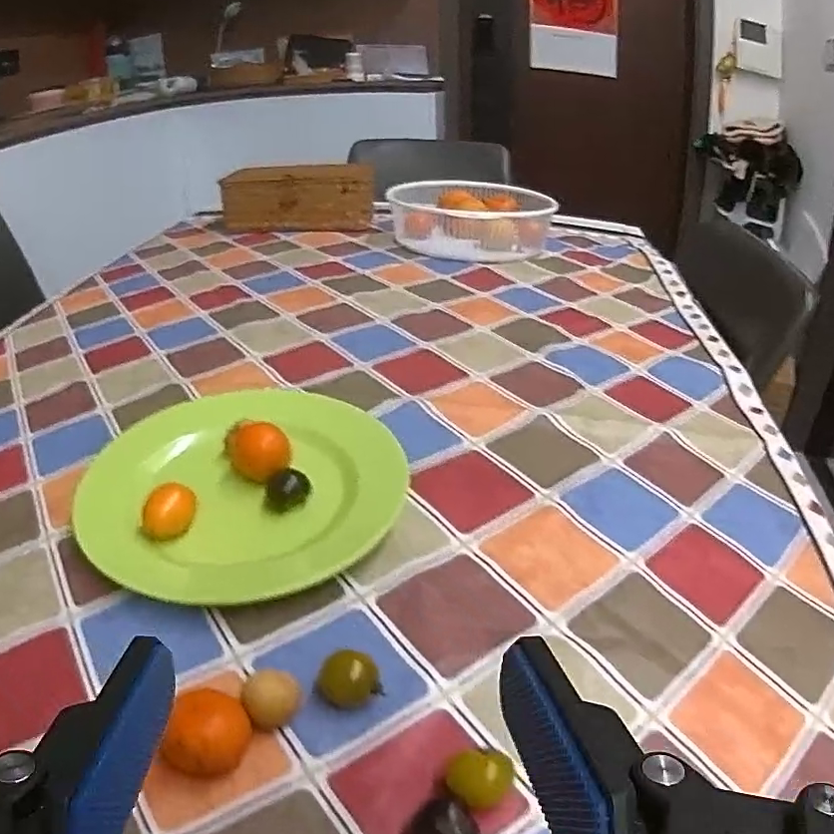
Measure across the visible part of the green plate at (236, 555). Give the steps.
Physical size ≈ 21.6 cm
Opposite edges: (74, 531), (407, 464)
Size in the image = √((407 - 74)² + (531 - 464)²) = 340 px
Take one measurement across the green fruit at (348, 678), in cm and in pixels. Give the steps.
Physical size ≈ 2.9 cm
Opposite edges: (321, 696), (373, 662)
Size in the image = √((373 - 321)² + (696 - 662)²) = 62 px
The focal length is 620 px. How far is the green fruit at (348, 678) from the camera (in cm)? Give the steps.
Distance from the camera = focal length × physical size / size in the image = 620 × 2.9 / 62 = 29.0 cm
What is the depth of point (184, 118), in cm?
182.1
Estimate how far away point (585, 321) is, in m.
0.637
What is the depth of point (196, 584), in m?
0.322
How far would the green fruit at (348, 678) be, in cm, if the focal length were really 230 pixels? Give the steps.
Distance from the camera = focal length × physical size / size in the image = 230 × 2.9 / 62 = 10.8 cm
